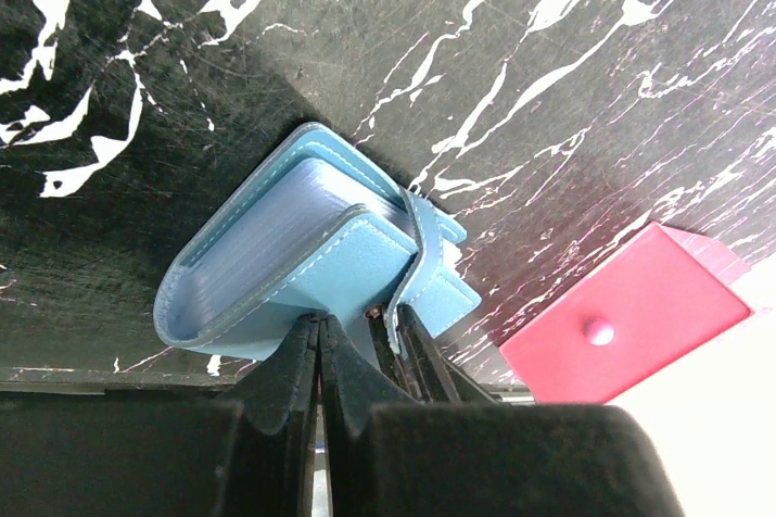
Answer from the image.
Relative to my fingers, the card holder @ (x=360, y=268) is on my right.
